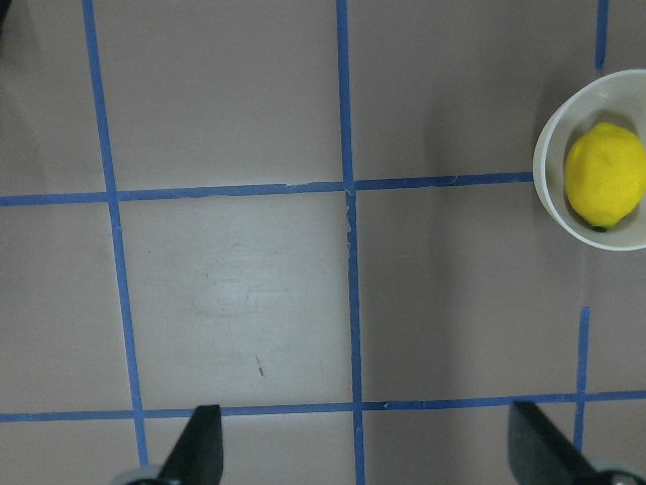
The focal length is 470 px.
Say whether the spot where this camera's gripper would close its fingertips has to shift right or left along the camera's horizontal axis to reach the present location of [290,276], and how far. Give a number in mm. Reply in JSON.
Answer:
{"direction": "left", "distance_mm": 49}

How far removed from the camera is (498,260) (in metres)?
0.479

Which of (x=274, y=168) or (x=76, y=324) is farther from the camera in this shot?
(x=76, y=324)

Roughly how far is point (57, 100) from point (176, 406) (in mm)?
338

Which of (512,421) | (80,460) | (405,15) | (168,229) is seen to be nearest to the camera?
(512,421)

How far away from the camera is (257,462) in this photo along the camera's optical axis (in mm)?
523

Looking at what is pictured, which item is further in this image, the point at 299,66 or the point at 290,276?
the point at 290,276

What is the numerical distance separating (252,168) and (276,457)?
1.043ft

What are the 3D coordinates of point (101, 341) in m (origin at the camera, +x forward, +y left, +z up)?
(0.499, 0.239, -0.103)

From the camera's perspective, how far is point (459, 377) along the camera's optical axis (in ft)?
1.647

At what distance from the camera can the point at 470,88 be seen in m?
0.449

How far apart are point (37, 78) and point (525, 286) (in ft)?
1.731

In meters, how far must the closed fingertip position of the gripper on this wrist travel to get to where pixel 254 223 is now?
0.335

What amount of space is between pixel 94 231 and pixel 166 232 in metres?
0.074

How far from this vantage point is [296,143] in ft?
1.510

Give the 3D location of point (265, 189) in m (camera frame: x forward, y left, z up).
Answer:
(0.469, 0.060, 0.055)

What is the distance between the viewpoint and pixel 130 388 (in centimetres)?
50.9

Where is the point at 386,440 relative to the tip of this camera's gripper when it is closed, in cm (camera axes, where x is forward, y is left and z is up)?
(35.6, -5.4, -15.8)

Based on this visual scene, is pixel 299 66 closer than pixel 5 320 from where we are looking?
Yes

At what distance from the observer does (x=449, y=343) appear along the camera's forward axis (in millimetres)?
495

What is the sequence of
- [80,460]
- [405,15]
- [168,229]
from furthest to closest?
[80,460] → [168,229] → [405,15]

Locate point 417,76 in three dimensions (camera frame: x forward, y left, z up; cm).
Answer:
(44.8, -8.8, 16.1)

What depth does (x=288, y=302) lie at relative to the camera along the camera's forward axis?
19.27 inches

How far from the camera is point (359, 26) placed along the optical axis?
44.1cm

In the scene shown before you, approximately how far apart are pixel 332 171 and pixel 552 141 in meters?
0.216

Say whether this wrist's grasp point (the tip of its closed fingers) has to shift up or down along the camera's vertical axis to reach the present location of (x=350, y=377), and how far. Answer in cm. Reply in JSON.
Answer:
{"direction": "down", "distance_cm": 8.5}

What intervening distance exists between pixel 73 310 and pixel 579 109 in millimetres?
550
